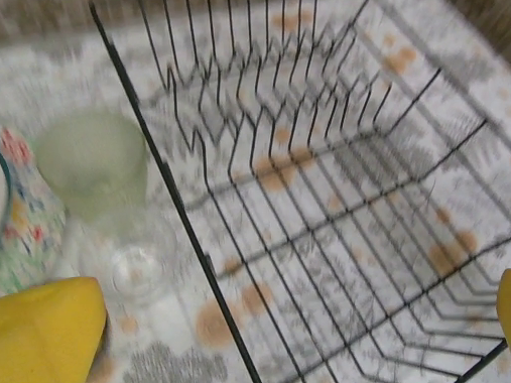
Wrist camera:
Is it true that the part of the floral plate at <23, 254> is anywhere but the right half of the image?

Yes.

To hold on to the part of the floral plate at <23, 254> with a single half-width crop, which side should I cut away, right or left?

Right.

